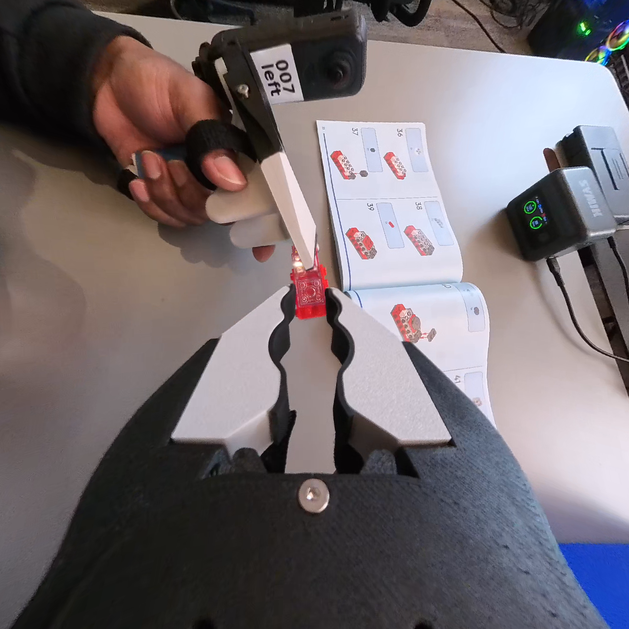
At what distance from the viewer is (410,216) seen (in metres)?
0.28

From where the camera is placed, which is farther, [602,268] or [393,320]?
[602,268]

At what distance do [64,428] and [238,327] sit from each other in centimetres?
19.5

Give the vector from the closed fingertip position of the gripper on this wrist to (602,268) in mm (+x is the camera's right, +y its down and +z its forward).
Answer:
(340, -39, 157)

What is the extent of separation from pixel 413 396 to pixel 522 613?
4.2 centimetres

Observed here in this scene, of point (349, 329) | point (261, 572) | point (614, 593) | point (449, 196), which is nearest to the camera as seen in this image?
point (261, 572)

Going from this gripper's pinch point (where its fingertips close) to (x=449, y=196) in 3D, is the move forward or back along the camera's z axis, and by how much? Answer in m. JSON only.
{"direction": "forward", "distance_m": 0.145}

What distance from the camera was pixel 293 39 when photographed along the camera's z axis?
17.8cm

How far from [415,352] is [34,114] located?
307 mm

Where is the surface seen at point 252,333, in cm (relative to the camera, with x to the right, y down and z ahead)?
(-2.3, 0.7, 9.8)

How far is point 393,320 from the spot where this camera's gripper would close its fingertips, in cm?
10.4

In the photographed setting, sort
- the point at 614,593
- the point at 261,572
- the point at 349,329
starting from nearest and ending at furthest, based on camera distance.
the point at 261,572, the point at 349,329, the point at 614,593

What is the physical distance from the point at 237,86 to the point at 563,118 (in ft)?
1.50

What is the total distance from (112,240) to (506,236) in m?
0.40

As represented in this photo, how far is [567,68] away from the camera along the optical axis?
38.1cm

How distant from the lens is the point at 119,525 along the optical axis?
4.9 cm

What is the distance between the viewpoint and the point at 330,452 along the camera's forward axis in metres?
0.22

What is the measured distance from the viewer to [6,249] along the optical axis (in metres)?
0.21

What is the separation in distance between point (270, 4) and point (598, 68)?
4.013ft

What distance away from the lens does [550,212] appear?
26.1 cm

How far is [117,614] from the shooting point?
1.47 inches

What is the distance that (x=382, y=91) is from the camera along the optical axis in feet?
1.03

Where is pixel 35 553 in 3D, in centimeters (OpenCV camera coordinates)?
(-18.5, 15.9, 17.5)

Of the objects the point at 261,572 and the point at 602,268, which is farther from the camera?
the point at 602,268

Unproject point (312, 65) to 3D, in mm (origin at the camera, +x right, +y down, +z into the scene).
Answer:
(-2, -181, 192)

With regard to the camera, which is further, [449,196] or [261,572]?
[449,196]

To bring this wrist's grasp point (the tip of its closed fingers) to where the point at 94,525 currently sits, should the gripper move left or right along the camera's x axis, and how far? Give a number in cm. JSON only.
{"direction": "left", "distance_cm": 4.0}
